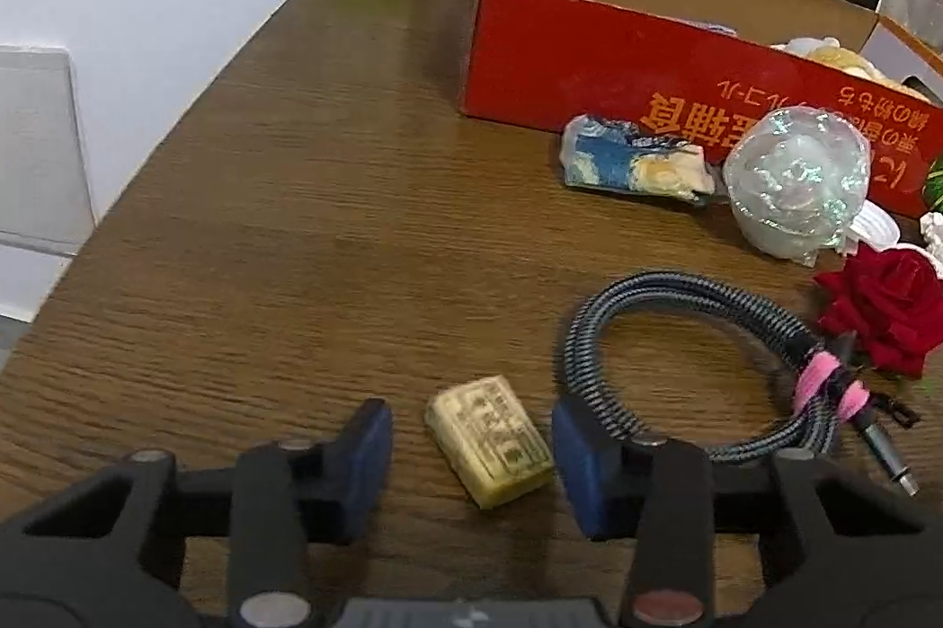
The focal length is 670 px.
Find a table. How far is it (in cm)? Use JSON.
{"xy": [299, 231], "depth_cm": 23.9}
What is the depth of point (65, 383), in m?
0.17
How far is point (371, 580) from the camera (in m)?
0.14
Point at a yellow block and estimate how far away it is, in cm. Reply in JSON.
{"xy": [489, 443], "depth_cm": 16.4}
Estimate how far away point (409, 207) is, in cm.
26.0
